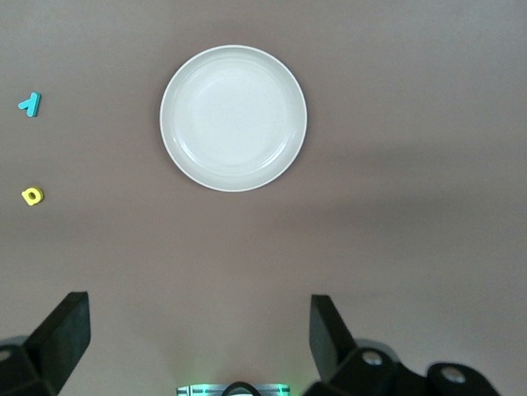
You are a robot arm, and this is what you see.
<question>How far back from the lens is the beige plate located at (234, 119)?</question>
<answer>Around 52.9 cm.</answer>
<question>the beige plate located at (234, 119), width</question>
<answer>Around 20.0 cm.</answer>
